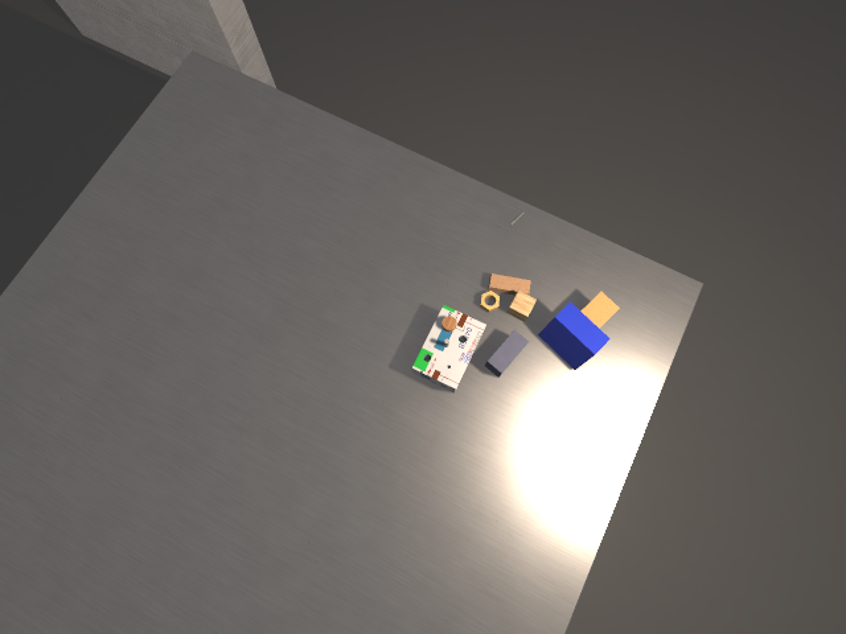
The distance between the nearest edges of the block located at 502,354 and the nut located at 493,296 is 2.1 in.
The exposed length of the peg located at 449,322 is 0.5 in.
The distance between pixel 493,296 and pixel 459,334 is 4.2 in.
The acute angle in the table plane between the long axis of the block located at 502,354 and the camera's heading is 41°.
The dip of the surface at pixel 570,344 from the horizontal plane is 76°.
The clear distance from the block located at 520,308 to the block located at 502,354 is 1.3 in.
